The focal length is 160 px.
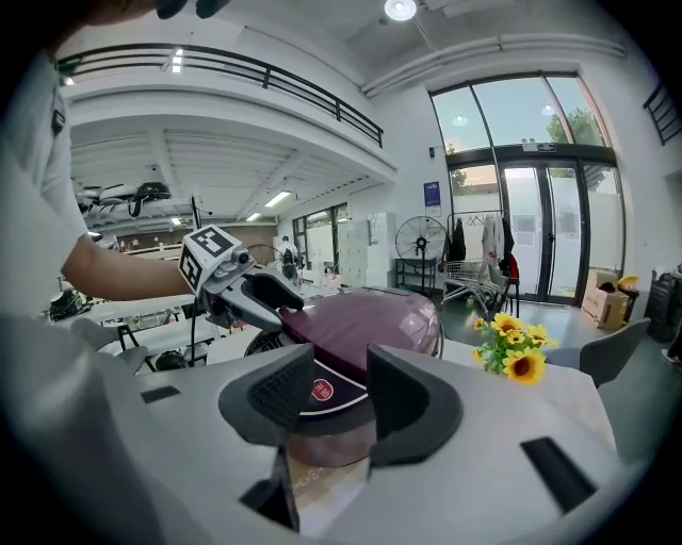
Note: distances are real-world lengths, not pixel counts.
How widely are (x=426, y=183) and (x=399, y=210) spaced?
762mm

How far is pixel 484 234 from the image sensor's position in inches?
83.74

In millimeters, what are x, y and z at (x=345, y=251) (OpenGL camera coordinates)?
(91, 404, -3809)

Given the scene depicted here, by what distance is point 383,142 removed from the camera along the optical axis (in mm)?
3069

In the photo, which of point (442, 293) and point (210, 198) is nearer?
point (442, 293)

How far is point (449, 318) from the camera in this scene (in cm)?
194.1

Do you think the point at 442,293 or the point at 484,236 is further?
the point at 442,293

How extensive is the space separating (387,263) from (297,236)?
3.904 metres

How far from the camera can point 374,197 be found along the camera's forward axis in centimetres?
351.3

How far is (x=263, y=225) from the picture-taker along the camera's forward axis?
5.621 m

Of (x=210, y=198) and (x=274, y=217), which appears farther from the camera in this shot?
(x=274, y=217)

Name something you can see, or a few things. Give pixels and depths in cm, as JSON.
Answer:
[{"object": "black floor fan", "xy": [424, 240], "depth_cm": 221.0}]

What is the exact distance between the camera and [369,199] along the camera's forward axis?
3636 mm

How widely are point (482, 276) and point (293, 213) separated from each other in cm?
574.7

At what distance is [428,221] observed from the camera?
8.973 feet

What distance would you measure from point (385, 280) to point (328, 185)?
280.9 centimetres

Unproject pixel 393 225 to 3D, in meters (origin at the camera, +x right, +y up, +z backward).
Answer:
(1.072, 0.905, -3.196)

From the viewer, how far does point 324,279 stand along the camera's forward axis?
4.800m
